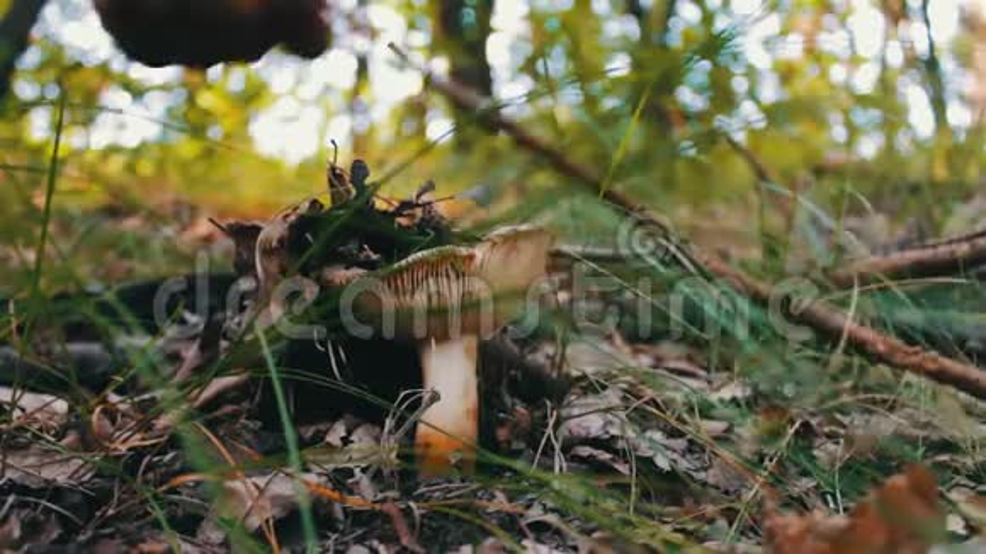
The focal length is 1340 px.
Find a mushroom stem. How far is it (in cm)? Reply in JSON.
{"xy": [449, 407], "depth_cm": 47.1}
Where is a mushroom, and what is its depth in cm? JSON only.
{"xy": [453, 325], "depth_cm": 46.8}
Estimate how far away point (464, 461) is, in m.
0.463
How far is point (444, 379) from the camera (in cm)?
47.1
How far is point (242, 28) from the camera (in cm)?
30.7
